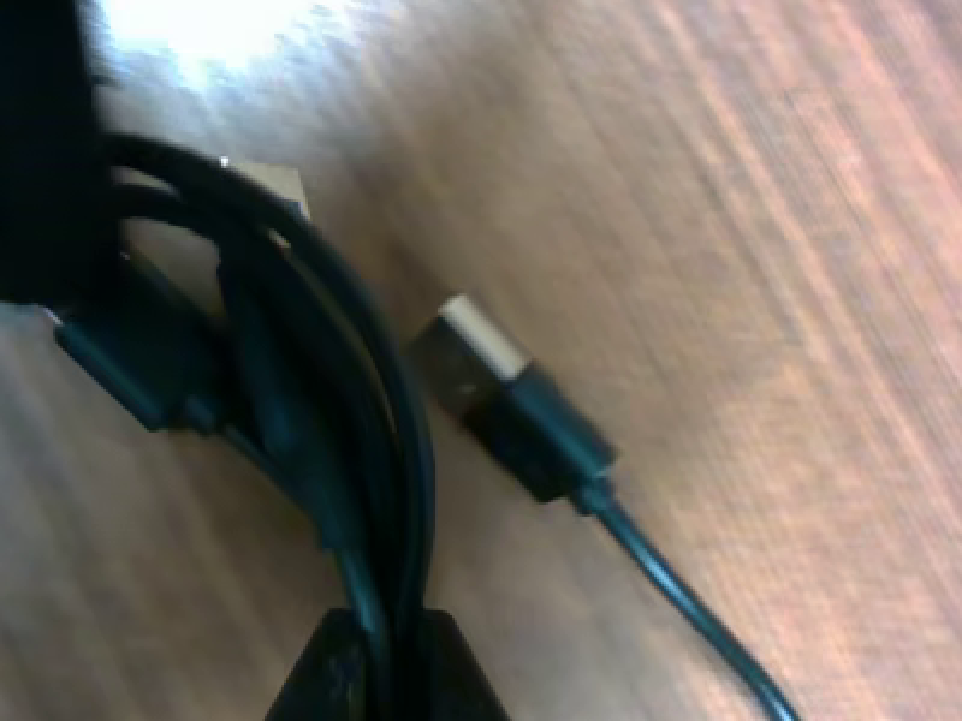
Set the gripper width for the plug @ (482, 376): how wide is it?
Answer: Maybe 0.5 inches.
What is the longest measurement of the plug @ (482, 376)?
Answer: Probably 1.2 inches.
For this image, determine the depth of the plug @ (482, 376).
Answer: The plug @ (482, 376) sits about 4.0 inches away.
